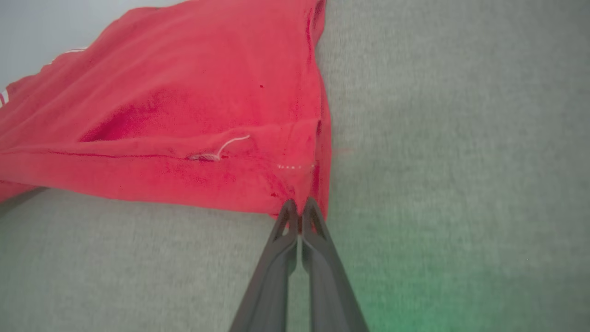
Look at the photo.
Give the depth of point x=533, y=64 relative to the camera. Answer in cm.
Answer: Maybe 12.7cm.
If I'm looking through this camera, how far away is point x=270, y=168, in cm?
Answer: 12.5cm from the camera.
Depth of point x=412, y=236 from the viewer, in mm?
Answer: Approximately 110mm.
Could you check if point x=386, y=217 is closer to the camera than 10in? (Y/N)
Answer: Y
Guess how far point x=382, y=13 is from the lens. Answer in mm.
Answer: Close to 175mm.
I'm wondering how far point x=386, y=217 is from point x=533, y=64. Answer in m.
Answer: About 0.127m, straight-line.
